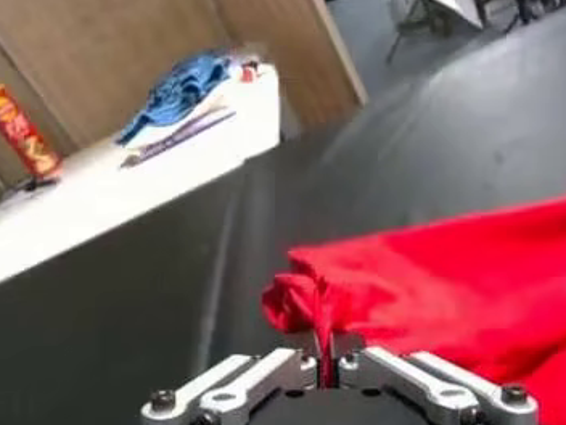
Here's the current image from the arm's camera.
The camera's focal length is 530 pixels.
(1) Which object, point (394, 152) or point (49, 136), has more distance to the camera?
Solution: point (49, 136)
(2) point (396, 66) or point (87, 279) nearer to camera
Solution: point (87, 279)
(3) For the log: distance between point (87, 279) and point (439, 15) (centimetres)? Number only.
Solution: 324.6
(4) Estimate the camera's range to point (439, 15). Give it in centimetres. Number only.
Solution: 329.0
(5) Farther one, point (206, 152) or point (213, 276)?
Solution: point (206, 152)
